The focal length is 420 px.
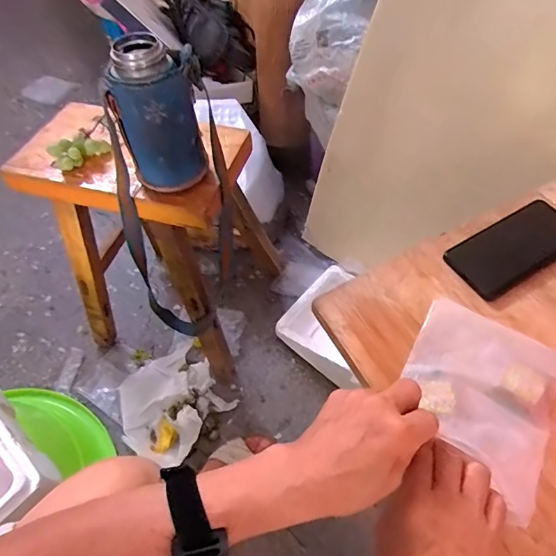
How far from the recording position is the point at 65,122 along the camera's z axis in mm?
709

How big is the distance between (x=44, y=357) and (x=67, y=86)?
44.00 inches

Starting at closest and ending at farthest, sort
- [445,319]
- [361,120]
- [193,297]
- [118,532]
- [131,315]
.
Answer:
[118,532] < [445,319] < [193,297] < [361,120] < [131,315]

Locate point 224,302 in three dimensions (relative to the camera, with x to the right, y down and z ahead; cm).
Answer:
(-12.9, 5.8, 100.5)

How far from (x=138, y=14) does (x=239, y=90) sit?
34.0cm

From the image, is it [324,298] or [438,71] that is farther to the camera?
[438,71]

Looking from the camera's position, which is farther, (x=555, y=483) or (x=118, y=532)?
(x=555, y=483)

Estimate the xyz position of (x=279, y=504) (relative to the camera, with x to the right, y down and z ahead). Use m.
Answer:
(0.001, 0.153, 0.282)

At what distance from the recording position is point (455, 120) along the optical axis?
73.4cm

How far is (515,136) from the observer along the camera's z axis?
0.680m

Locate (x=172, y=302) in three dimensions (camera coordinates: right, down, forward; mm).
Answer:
(-253, 59, 996)

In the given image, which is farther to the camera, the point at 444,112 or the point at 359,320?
the point at 444,112

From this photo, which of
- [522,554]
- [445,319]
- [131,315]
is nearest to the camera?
[522,554]

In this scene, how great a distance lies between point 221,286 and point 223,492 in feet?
2.268

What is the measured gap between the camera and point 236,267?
3.142 feet

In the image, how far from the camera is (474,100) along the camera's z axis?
2.312 feet

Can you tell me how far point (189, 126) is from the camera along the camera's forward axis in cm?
51.7

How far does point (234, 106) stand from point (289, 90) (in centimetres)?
14.8

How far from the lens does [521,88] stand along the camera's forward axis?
654 mm

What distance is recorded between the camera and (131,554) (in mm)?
259

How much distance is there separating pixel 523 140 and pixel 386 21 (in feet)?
1.010

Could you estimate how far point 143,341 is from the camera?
3.014 feet

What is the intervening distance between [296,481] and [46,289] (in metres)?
0.947
